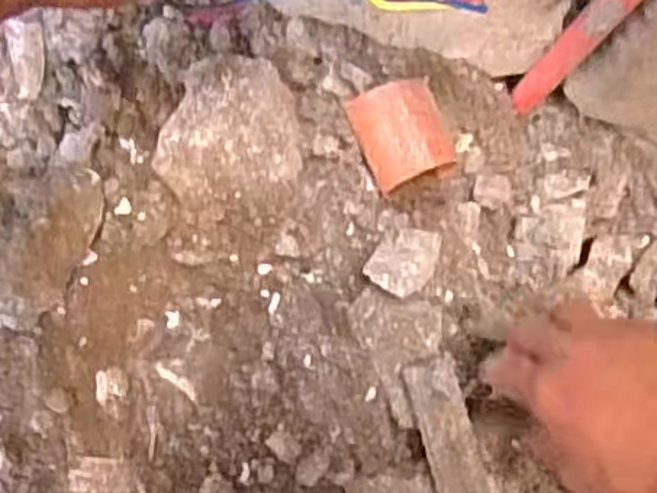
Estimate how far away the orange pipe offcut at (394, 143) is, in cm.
59.6
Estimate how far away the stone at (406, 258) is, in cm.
59.6
